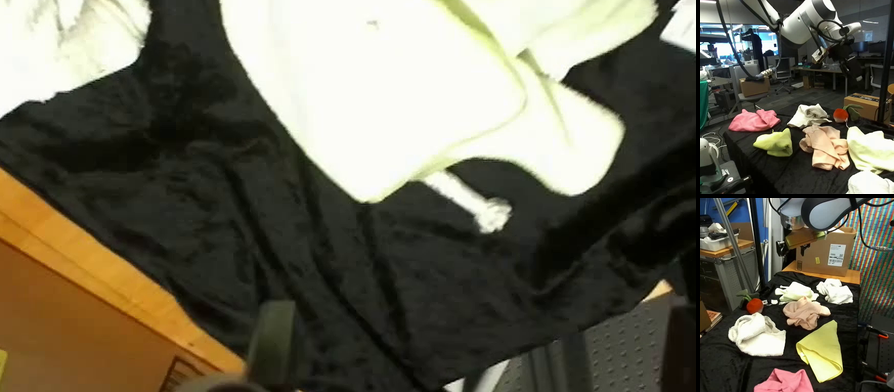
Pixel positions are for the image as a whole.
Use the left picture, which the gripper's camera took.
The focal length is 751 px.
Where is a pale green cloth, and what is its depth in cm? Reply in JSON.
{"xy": [381, 32], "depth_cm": 32.6}
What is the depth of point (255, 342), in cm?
14.0
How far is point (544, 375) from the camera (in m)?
1.229
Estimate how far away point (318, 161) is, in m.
0.405
